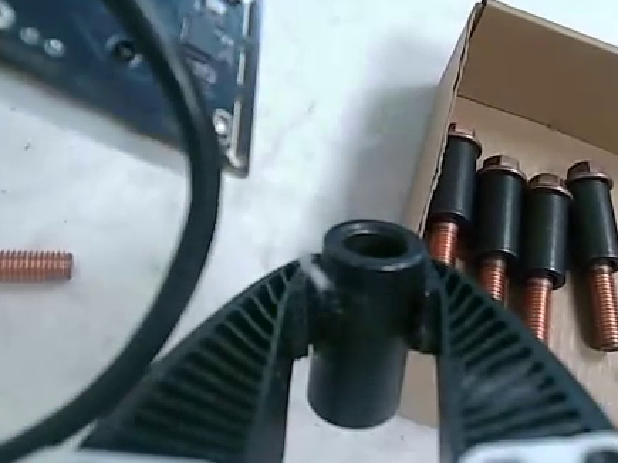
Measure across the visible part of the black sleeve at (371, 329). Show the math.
True span ≈ 4.3 cm
Edge pixels: (370, 426), (374, 221)
Span in pixels = √((374 − 370)² + (426 − 221)²) = 205 px
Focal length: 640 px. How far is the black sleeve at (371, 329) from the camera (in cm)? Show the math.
Depth = focal length × true span / span in pixels = 640 × 4.3 / 205 = 13.4 cm
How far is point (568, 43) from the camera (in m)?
0.247
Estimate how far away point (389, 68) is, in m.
0.282
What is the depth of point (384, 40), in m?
0.291
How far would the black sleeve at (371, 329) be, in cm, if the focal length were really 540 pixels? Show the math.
Depth = focal length × true span / span in pixels = 540 × 4.3 / 205 = 11.3 cm
